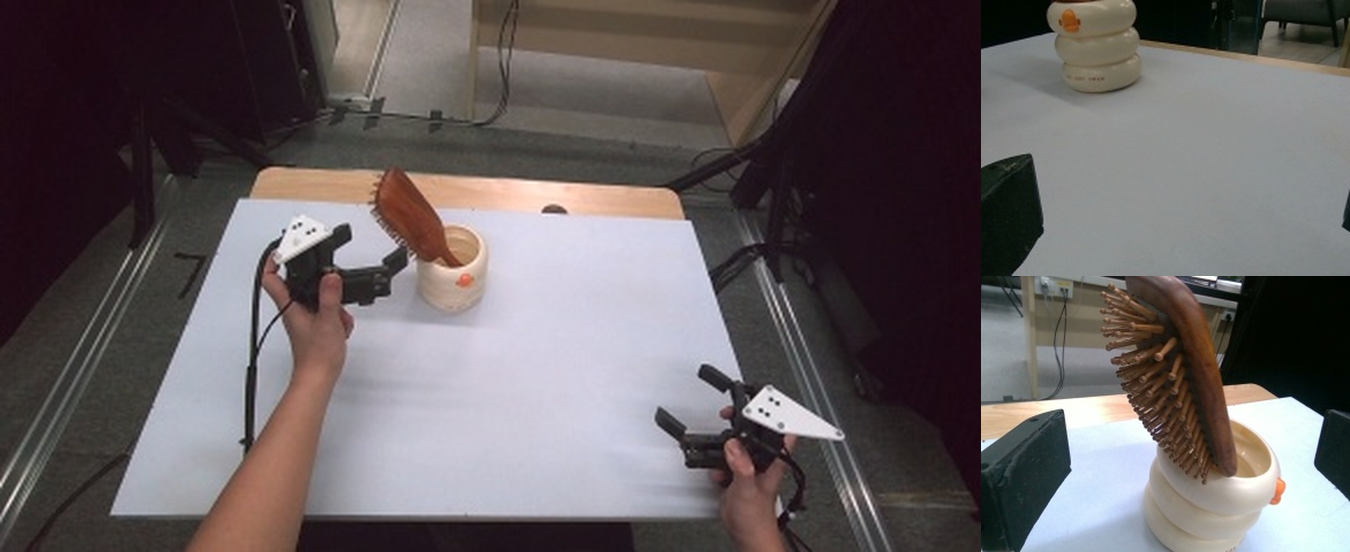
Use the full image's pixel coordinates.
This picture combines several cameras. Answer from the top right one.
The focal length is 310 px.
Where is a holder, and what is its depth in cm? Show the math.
Location: (1096, 48)
Edge pixels: (1056, 48), (1139, 42)
Span in pixels = √((1139 − 1056)² + (48 − 42)²) = 83 px
Actual span ≈ 9.8 cm
Distance = focal length × actual span ÷ span in pixels = 310 × 9.8 ÷ 83 = 36.6 cm
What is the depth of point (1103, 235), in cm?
18.7
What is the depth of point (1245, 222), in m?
0.19
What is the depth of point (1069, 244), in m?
0.18
